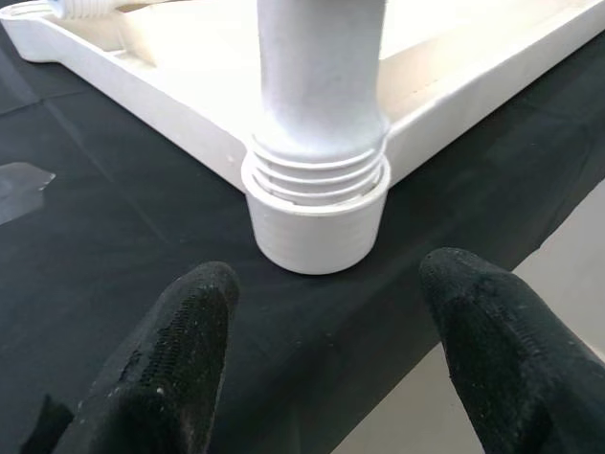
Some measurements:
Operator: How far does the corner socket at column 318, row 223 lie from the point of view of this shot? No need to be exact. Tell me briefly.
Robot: 14 cm from the camera.
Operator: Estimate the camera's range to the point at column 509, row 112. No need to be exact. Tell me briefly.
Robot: 26 cm.
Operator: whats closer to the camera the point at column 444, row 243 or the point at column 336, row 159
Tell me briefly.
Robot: It looks like the point at column 336, row 159 is nearer.
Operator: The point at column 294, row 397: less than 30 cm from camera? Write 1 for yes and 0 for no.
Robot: 1
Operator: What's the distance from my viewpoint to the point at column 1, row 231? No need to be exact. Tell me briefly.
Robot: Estimated at 19 cm.
